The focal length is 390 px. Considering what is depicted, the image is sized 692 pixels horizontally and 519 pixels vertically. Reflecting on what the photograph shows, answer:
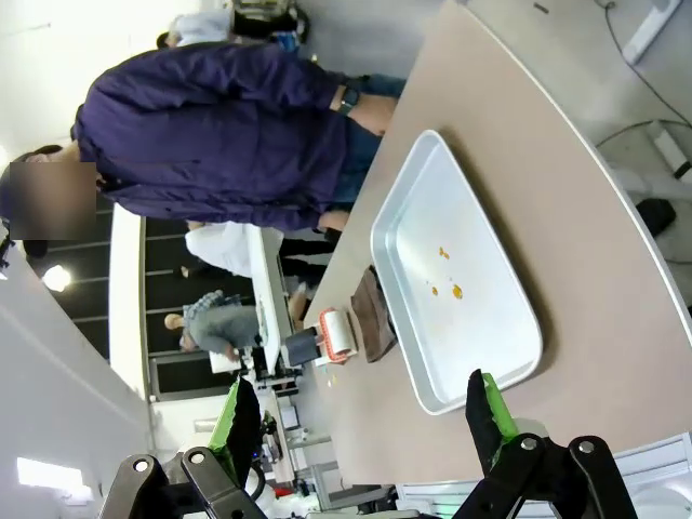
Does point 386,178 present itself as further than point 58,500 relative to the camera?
No

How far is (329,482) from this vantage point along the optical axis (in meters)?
2.492

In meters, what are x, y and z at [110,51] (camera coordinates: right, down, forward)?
(-2.359, -2.157, 3.042)

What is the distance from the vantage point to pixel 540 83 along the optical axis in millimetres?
355

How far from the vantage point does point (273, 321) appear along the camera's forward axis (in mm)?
2231

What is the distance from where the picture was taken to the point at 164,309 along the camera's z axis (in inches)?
237.83

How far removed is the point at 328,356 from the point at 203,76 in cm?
69.7

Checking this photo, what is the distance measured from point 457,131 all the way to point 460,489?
2.573 ft

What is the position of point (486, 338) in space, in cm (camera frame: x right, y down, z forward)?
(18.3, 9.5, 49.0)

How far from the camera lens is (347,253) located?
3.113ft

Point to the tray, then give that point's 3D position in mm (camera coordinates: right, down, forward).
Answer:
(460, 297), at (160, 44, 539)

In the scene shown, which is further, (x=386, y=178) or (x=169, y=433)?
(x=169, y=433)

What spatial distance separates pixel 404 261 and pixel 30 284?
9.460ft

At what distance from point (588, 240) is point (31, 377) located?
3.036 meters

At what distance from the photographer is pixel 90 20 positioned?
2586 millimetres

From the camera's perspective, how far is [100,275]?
5660 millimetres

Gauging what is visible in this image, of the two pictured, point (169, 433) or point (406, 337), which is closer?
point (406, 337)

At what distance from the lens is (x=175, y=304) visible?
6.125 meters
